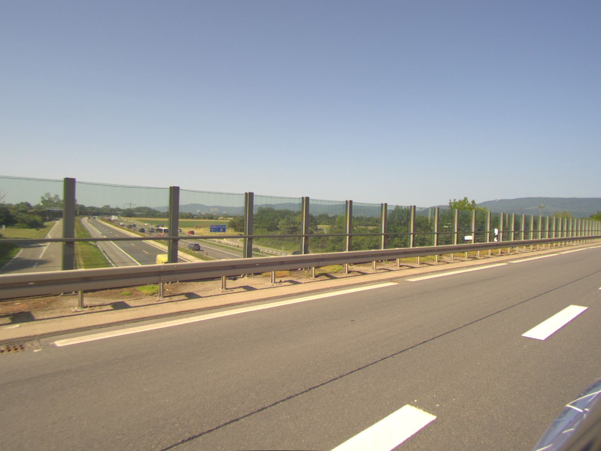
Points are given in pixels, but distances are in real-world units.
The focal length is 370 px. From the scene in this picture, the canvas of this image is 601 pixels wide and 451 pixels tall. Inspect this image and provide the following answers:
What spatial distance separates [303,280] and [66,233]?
5.06 m

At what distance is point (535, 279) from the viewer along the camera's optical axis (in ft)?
34.9

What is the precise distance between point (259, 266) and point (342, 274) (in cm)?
313

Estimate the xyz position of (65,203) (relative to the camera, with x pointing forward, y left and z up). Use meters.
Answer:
(6.41, 4.19, 0.37)

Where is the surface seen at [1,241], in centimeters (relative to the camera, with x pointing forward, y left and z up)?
(562, 472, -25)

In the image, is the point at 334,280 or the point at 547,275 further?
the point at 547,275

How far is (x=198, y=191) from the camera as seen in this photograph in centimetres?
833

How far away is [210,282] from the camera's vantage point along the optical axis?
827 centimetres

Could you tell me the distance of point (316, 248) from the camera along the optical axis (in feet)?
36.1

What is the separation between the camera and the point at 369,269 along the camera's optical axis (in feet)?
36.9

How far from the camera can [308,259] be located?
346 inches

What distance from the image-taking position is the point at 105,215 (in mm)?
6928

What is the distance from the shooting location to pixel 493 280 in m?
10.3

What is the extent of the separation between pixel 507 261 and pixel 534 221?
1220cm

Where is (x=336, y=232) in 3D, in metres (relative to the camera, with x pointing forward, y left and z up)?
(11.58, -1.10, -0.22)

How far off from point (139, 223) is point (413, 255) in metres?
8.37

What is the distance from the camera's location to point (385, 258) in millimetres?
11038

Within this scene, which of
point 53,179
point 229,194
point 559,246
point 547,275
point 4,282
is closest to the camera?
point 4,282

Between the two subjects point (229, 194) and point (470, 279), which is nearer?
point (229, 194)

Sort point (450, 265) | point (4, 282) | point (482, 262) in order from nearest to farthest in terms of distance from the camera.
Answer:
point (4, 282)
point (450, 265)
point (482, 262)

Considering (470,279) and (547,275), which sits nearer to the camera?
(470,279)

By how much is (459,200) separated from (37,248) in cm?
6915

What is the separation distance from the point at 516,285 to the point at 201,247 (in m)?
7.70
